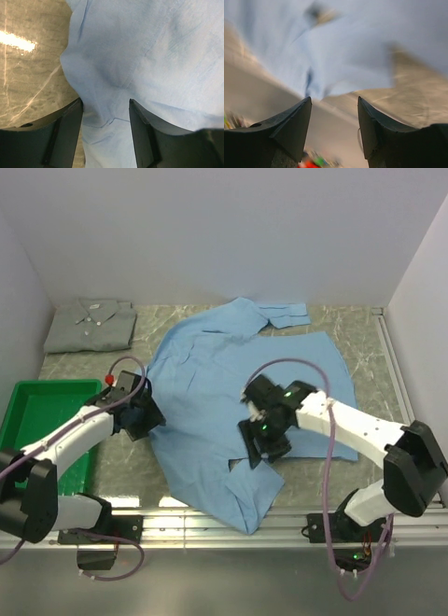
Q1. Left or right of the gripper: the blurred shirt at <357, 45>?
A1. I'm going with right.

Q2. remaining fingertip advance to the blurred shirt at <357, 45>? [mm] No need to be exact.
A2. Approximately 76mm.

